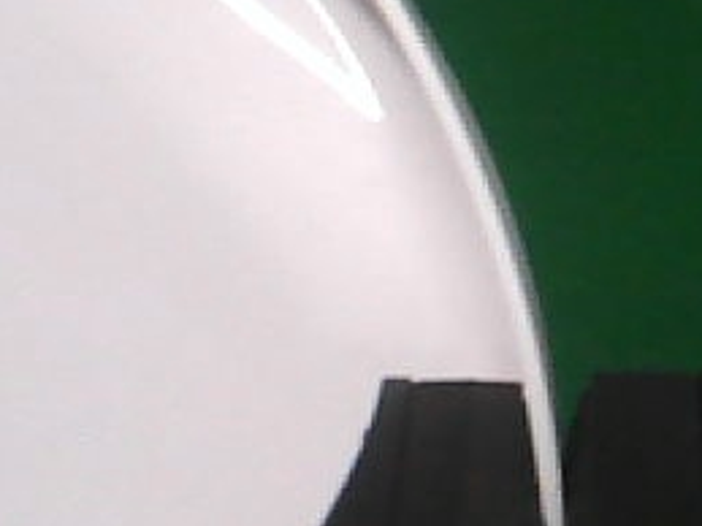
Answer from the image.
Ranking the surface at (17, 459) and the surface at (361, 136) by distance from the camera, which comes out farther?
The surface at (17, 459)
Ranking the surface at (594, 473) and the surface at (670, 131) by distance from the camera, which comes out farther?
The surface at (670, 131)
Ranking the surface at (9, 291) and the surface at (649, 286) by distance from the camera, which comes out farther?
The surface at (649, 286)
